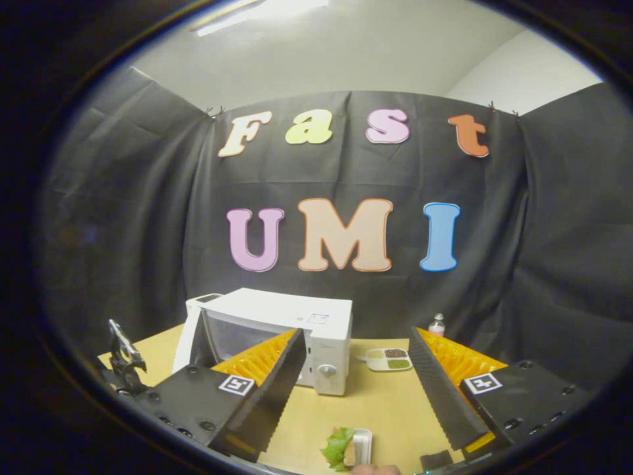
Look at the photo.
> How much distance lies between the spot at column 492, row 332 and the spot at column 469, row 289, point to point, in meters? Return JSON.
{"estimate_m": 0.342}
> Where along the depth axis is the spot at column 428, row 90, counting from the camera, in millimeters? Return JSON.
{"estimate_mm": 1407}
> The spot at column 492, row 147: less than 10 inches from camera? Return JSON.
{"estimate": false}
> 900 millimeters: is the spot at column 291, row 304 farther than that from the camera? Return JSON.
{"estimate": false}
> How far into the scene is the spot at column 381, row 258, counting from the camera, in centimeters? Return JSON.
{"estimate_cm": 80.9}
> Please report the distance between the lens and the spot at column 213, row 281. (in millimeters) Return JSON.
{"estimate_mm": 979}
